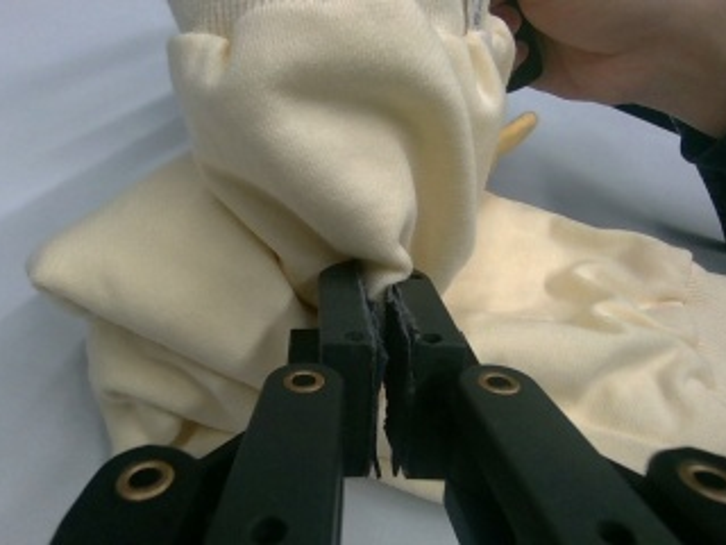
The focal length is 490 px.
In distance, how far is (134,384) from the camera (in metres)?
0.10

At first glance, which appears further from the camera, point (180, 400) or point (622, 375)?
point (622, 375)

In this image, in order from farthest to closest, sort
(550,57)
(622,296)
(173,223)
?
(550,57) > (622,296) > (173,223)

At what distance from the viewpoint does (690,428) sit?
0.13 metres

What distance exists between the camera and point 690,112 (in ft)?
0.77

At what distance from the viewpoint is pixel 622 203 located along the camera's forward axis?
298 millimetres

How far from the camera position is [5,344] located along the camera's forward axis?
0.418ft

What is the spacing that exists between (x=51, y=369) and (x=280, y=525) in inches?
4.32

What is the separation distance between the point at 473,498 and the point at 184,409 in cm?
5.8

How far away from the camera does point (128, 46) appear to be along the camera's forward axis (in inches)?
10.21

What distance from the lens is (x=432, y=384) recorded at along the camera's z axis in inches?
3.10

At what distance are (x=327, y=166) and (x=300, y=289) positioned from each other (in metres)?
0.03

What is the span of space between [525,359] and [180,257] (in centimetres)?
9.2

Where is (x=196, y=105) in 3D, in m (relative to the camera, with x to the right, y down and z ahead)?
(-0.031, -0.031, 0.089)

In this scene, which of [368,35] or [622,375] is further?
[622,375]

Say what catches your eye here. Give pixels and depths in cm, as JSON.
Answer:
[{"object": "garment", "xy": [345, 137], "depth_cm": 9.4}]

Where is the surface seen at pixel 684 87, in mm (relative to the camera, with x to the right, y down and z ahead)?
(138, -80, 222)

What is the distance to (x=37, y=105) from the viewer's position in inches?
7.95
